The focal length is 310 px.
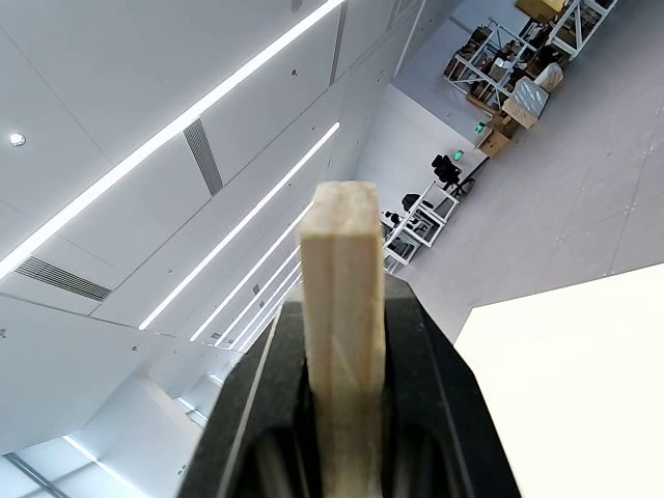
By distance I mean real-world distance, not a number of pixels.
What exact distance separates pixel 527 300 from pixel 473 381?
0.66 m

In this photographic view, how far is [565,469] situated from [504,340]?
0.919 ft

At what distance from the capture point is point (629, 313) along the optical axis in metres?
0.40

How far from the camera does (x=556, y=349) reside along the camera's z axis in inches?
18.77

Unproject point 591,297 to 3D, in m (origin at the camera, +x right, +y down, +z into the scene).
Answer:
(0.374, 0.049, 0.477)

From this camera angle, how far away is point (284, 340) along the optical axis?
0.07 m

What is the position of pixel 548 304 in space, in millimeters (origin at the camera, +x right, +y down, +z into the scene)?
(362, 71, 561)

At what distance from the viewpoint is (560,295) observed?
54.6 cm

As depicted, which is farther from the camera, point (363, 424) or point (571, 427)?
point (571, 427)

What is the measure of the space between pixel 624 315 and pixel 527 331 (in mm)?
168

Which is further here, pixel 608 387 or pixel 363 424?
pixel 608 387

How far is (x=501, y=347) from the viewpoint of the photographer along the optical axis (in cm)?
59.7

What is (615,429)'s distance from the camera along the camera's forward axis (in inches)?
12.79

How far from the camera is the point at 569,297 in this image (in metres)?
0.53

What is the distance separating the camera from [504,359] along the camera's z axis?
56.8cm

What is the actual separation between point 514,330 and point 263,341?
2.092 feet

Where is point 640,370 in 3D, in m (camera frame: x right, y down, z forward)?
(0.325, 0.117, 0.341)

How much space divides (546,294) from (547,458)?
304 mm

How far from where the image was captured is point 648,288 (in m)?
0.40
